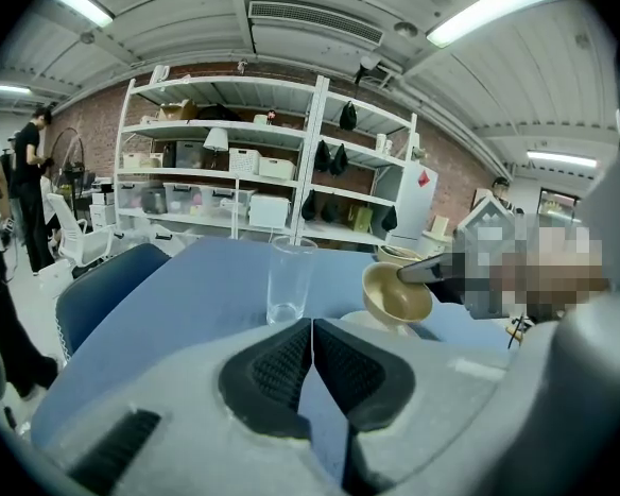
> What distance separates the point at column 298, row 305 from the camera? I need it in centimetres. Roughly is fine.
21 cm
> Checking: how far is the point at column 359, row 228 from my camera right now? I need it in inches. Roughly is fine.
71 in
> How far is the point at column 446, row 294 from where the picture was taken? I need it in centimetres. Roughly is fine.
21 cm
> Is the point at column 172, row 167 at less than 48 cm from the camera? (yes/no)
No
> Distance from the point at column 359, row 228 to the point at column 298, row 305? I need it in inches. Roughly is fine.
68 in
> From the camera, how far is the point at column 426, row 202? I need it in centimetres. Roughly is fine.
157 cm
